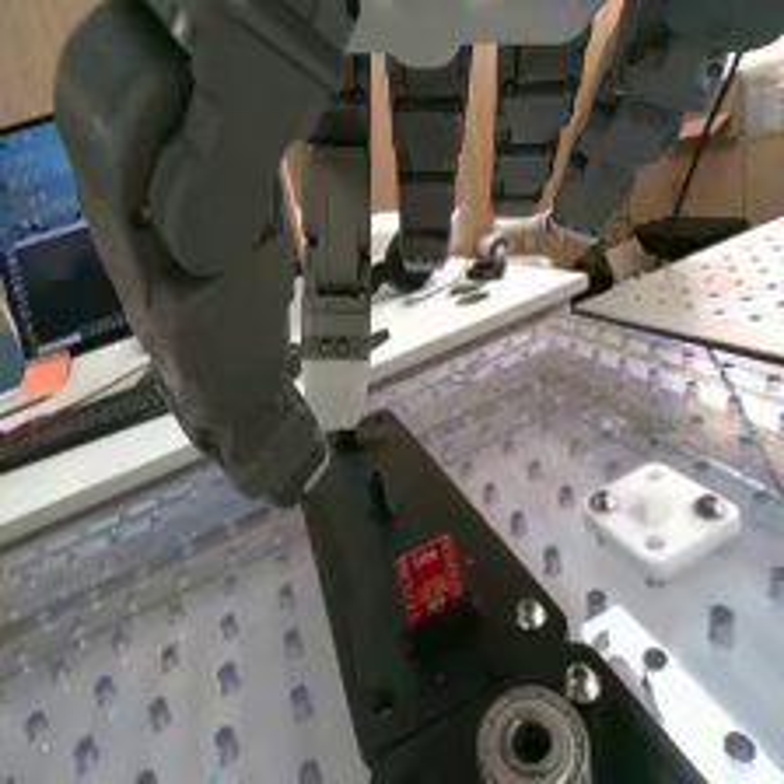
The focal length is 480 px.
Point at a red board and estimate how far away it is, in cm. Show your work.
Location: (428, 575)
Endpoints: (400, 586), (461, 571)
Apparent span = √((461 − 400)² + (586 − 571)²) = 63 px
Actual span ≈ 2.1 cm
Distance from the camera = focal length × actual span / apparent span = 480 × 2.1 / 63 = 16.0 cm
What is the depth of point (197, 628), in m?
0.205
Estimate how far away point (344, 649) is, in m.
0.159
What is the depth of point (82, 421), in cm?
77.8
